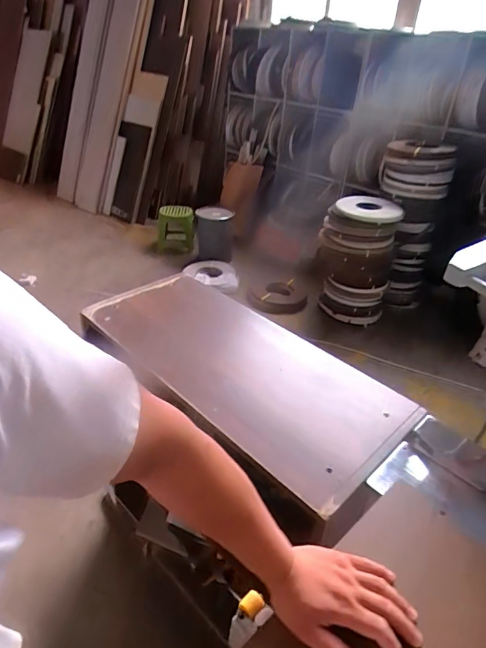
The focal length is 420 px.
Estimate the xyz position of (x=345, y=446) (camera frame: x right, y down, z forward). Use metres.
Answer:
(0.191, 0.228, 0.792)

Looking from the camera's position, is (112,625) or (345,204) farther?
(345,204)

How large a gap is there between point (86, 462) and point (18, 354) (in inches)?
4.65

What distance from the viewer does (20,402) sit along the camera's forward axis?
24.6cm

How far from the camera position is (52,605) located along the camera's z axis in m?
1.30

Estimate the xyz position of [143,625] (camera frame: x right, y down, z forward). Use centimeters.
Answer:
(-30.5, 92.2, 129.9)

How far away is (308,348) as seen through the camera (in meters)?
1.01

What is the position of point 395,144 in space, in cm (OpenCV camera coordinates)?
(83.3, -97.8, 231.3)

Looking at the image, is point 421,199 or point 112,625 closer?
point 112,625

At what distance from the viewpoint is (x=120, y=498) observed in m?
1.47

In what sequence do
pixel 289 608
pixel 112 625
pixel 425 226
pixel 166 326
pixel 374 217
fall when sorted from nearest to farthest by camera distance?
pixel 289 608 < pixel 166 326 < pixel 112 625 < pixel 374 217 < pixel 425 226

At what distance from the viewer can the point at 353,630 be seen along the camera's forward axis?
0.49 metres

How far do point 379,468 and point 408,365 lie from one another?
173.1 cm

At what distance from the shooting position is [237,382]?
3.008 feet

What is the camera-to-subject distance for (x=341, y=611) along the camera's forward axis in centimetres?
49.3

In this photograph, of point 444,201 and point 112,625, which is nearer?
point 112,625

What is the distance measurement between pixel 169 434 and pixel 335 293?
2.26 m

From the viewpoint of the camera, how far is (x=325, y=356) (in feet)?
3.24

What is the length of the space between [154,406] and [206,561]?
1.19 meters

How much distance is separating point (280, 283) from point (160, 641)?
79.05 inches

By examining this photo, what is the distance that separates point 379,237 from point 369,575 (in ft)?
6.91

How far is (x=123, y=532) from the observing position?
4.890ft

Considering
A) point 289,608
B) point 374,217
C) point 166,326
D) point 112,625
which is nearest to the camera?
point 289,608
